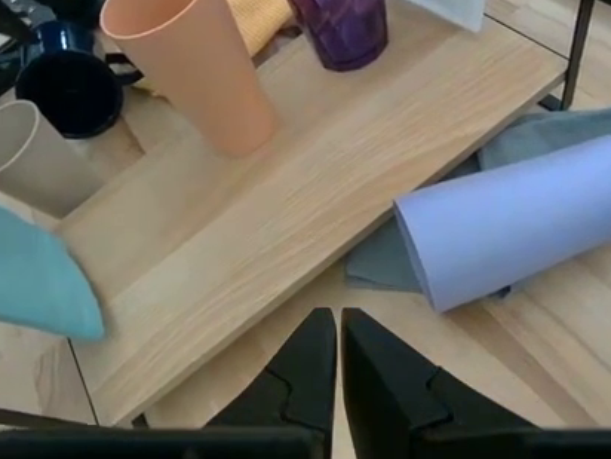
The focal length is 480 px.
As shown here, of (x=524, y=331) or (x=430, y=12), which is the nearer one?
(x=524, y=331)

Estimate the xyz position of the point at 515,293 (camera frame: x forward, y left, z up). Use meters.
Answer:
(0.317, -0.137, -0.042)

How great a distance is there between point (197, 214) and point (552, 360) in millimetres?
263

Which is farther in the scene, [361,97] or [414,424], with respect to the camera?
[361,97]

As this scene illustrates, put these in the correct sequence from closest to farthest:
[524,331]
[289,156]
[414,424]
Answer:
[414,424], [524,331], [289,156]

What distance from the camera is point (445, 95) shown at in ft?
1.172

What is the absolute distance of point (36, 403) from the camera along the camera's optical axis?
15.48 inches

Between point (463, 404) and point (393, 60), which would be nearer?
point (463, 404)

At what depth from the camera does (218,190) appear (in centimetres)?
38.1

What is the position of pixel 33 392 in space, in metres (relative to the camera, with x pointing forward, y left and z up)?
(0.399, 0.231, -0.138)

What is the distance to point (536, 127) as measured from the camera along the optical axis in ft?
1.117

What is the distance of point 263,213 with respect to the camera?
356 millimetres

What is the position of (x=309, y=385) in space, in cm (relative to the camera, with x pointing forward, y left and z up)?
(7.0, -0.1, -2.3)

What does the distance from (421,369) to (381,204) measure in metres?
0.259

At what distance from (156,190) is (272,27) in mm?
180

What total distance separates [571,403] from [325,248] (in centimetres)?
17.3

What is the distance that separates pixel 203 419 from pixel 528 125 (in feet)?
1.017

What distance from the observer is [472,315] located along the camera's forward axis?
31.9 centimetres

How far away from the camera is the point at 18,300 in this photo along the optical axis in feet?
0.960

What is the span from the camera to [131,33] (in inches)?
12.40

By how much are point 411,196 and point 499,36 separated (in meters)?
0.167

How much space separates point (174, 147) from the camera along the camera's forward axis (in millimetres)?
421

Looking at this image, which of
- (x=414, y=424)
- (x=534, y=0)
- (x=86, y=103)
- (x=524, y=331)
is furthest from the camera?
(x=86, y=103)
